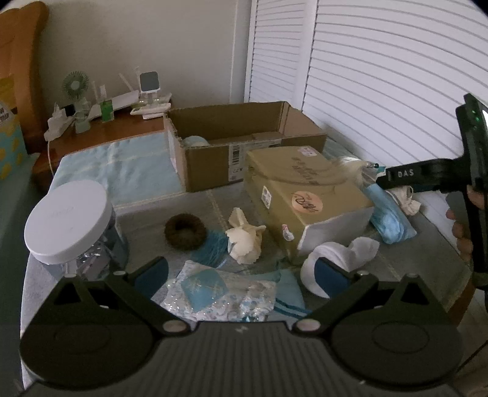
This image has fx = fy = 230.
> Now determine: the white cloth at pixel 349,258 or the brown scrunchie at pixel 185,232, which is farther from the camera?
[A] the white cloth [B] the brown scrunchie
[B]
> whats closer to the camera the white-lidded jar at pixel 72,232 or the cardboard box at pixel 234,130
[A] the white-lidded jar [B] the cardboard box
[A]
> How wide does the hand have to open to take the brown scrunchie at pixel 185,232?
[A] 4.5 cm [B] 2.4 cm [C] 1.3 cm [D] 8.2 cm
[A]
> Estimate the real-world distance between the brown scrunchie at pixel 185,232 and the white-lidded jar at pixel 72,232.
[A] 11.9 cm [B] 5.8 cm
[A]
